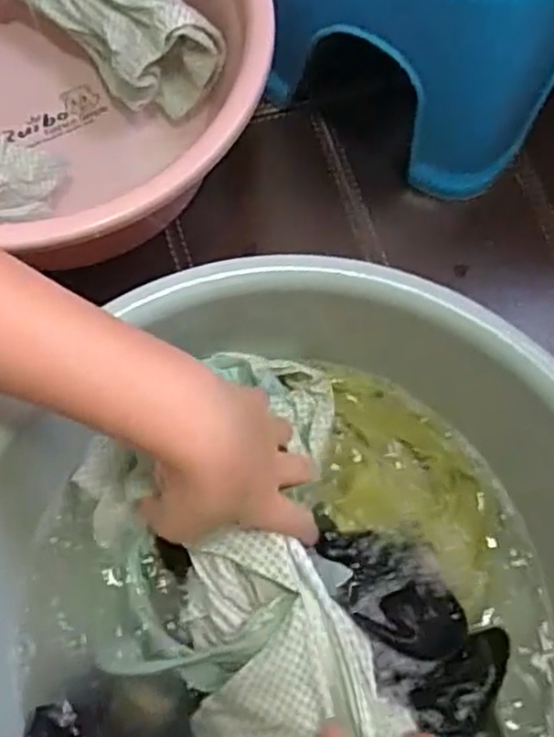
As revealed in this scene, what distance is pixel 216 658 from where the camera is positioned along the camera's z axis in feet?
1.456

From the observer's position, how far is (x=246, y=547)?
0.426m

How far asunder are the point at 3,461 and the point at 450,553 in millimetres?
284

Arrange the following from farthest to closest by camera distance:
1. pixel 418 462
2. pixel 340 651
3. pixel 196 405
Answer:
pixel 418 462
pixel 340 651
pixel 196 405

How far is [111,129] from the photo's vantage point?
545 millimetres

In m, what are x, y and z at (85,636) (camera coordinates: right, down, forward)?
(-0.115, 0.158, 0.452)

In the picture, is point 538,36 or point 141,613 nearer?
point 141,613

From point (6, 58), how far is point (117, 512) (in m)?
0.364

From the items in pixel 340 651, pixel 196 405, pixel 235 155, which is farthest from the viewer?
pixel 235 155

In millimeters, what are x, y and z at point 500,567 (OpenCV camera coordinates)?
(139, 123, 480)

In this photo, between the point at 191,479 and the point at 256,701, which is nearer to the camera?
the point at 191,479

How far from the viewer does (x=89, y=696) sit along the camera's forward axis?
449mm

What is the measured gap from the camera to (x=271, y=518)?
402mm

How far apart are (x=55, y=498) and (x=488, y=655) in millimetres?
276

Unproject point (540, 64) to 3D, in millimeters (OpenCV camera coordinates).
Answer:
(198, -228, 532)

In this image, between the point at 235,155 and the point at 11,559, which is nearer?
the point at 11,559

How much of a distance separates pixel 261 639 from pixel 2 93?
0.436m

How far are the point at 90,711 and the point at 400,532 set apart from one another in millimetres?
213

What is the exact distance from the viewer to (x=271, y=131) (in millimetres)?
639

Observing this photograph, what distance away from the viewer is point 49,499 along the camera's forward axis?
1.505 ft

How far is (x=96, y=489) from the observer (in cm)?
46.7

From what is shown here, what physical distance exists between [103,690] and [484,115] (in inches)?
18.87

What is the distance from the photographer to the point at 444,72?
524 millimetres
